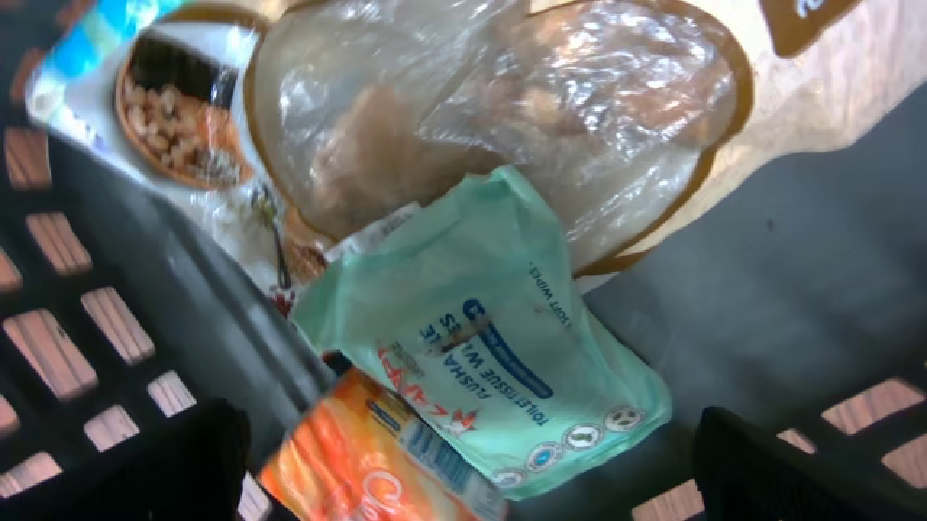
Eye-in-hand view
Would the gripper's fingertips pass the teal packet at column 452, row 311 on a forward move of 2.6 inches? yes
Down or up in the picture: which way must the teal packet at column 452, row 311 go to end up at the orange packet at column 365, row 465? down
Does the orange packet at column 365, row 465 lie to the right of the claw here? no
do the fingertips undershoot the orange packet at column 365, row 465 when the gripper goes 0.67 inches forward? yes
